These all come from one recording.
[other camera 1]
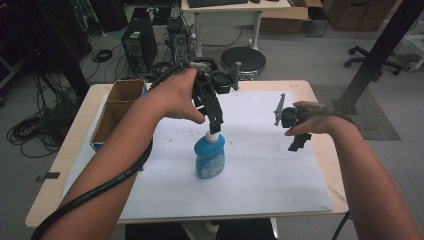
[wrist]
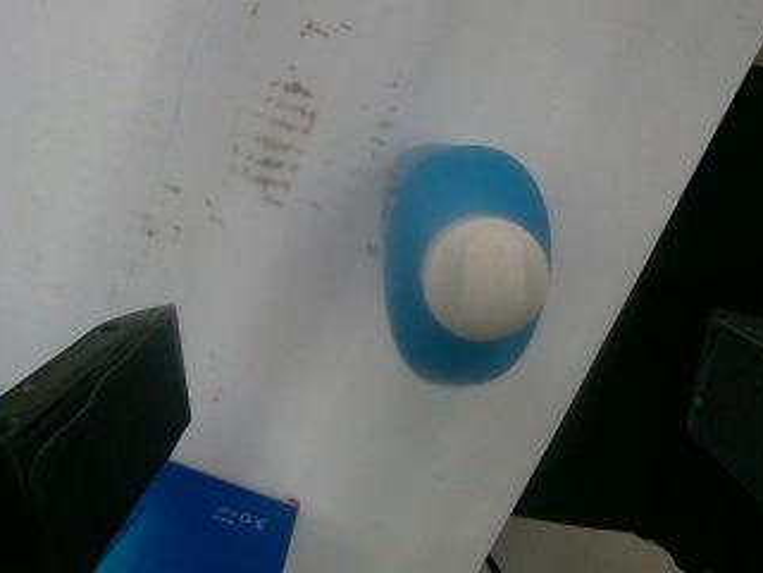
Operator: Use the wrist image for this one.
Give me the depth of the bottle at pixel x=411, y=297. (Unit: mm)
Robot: 153 mm.
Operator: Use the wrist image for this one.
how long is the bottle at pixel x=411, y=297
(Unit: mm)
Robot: 76 mm.
